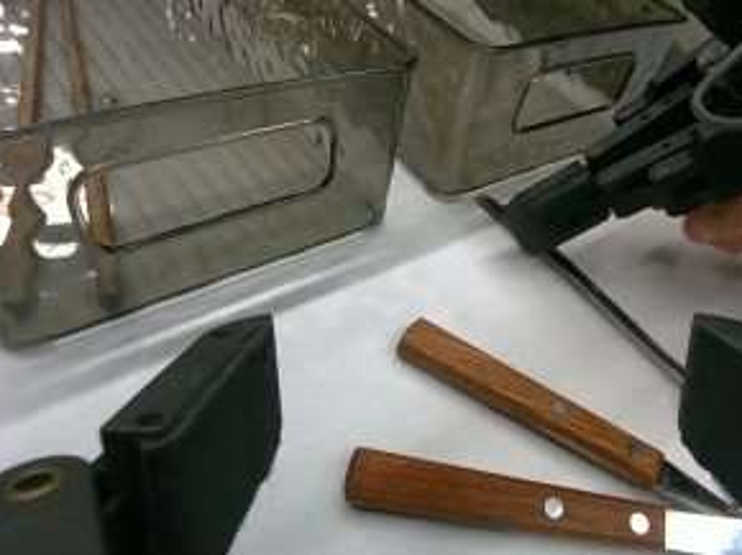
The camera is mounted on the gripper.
est. length of the knife at (431, 349) ... 13 cm
the knife at (431, 349) distance from viewpoint ... 20 cm
